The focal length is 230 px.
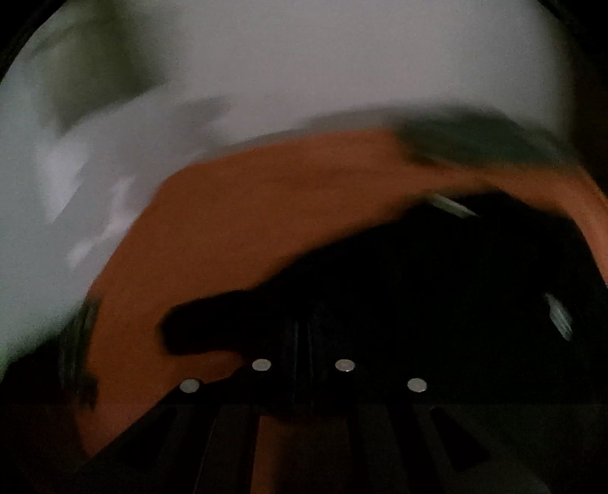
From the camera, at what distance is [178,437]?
0.141 ft

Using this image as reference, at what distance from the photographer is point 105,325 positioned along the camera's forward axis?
30.4 centimetres

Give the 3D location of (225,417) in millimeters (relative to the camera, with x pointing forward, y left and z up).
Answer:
(54, 22, -48)

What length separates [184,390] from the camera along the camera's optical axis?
0.062m

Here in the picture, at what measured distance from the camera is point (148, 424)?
0.045 metres

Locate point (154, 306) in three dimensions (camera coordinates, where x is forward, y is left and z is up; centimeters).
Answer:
(30.1, 22.4, -7.6)

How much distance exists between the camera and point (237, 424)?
0.173 ft

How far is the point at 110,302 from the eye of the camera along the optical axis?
13.70 inches

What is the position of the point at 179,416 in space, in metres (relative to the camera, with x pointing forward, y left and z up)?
(0.051, 0.037, -0.049)

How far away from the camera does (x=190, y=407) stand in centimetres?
5.6

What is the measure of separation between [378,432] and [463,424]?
0.088 feet

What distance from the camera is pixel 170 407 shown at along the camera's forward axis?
54mm

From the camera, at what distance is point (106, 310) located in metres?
0.333
